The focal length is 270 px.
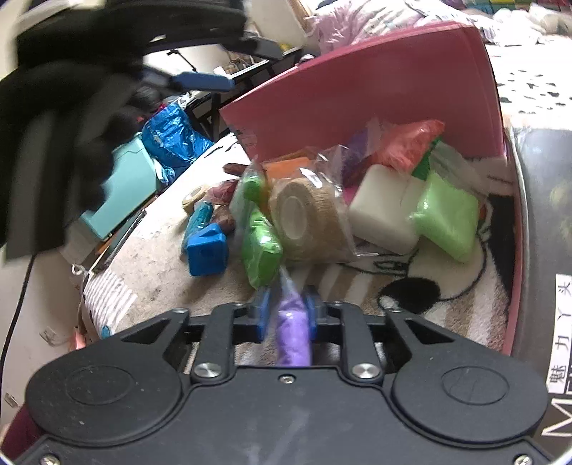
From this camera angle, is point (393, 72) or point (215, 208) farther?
point (215, 208)

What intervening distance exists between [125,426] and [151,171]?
4.270 feet

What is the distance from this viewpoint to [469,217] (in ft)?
0.409

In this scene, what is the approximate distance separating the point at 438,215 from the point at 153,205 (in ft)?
1.853

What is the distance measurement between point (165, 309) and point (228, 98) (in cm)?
209.7

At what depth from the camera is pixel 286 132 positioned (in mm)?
254

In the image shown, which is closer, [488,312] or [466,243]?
[488,312]

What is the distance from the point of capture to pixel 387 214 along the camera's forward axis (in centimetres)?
14.2

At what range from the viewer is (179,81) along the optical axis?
0.581ft

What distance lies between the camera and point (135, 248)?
387 millimetres

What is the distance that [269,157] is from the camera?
0.964 feet

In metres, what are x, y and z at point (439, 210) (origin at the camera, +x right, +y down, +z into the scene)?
(0.079, -0.011, 0.123)

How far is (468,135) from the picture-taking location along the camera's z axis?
16.2cm

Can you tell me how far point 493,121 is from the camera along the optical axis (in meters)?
0.144

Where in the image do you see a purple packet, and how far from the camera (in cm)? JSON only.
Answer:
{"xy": [291, 332], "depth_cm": 10.2}

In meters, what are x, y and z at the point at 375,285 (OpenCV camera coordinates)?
(0.050, 0.031, 0.143)

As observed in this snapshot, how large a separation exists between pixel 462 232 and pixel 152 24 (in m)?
0.193

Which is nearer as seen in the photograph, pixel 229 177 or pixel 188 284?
pixel 188 284
